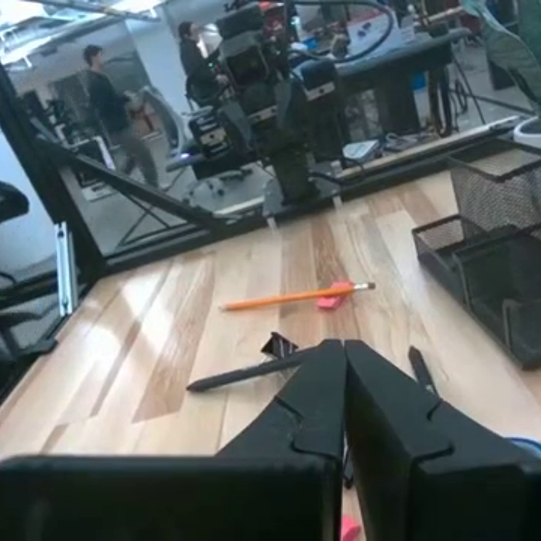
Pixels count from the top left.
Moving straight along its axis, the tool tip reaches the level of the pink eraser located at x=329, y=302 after 348 mm.
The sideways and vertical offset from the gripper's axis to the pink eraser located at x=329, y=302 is 22 mm to the right and 142 mm down.
